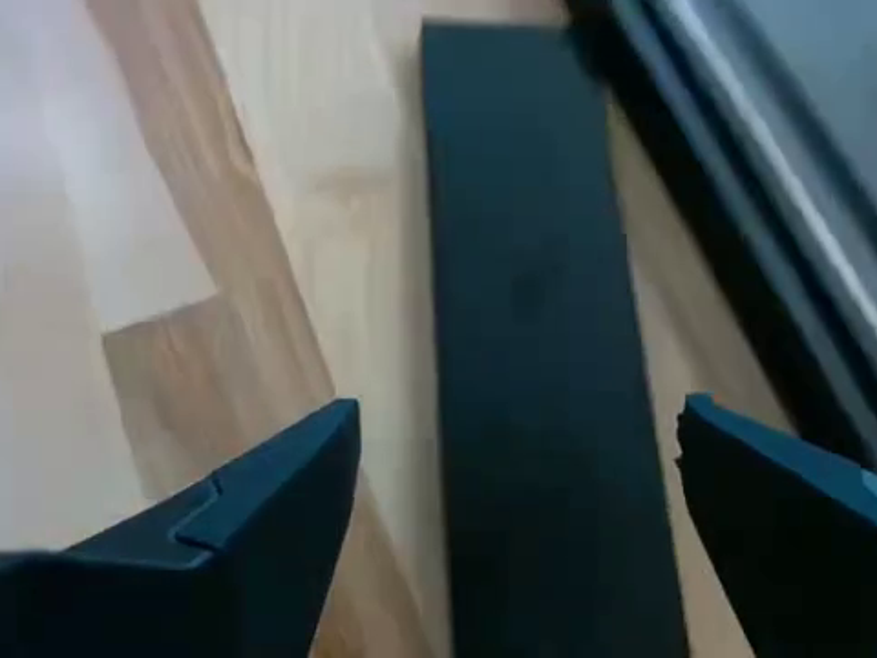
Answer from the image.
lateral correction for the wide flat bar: 0.4 centimetres right
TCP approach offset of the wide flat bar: 2.9 centimetres
